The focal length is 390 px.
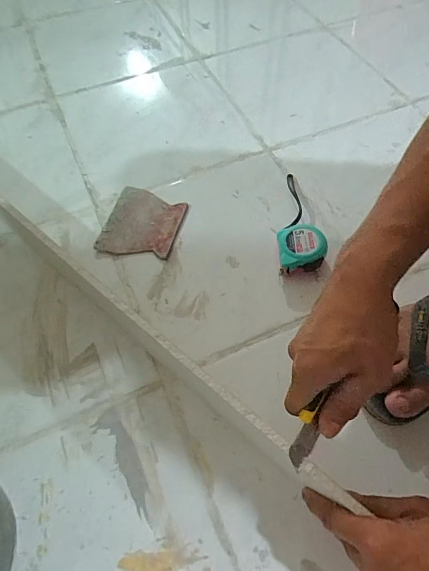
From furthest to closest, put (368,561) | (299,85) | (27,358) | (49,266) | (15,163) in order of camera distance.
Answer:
1. (299,85)
2. (15,163)
3. (49,266)
4. (27,358)
5. (368,561)

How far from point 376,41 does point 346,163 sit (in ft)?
1.301

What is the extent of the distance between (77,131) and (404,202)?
592 millimetres

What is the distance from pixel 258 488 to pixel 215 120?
59.0 centimetres

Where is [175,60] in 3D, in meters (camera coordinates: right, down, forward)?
(-0.080, -0.460, 0.790)

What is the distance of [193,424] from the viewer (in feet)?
1.435

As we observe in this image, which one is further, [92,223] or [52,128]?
[52,128]

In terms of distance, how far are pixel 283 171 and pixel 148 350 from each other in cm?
36.7

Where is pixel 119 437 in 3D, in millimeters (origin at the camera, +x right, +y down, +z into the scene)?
(-105, 169, 432)

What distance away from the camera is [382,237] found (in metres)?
0.303

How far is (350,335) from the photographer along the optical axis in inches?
11.91

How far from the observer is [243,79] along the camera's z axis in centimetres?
75.6

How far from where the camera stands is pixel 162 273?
54.0 cm

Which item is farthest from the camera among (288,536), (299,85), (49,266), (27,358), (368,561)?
(299,85)

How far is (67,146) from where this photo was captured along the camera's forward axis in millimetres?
673

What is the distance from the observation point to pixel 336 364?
30.7 cm

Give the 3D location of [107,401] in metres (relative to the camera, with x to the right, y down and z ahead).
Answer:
(-0.125, 0.136, 0.453)

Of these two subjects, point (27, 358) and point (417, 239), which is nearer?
point (417, 239)

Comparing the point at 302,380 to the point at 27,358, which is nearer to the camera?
the point at 302,380

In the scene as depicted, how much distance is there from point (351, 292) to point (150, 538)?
30.9 cm

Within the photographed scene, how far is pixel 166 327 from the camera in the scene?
0.498m

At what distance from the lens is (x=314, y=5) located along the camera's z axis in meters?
0.896

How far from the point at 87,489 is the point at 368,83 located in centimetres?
82.4
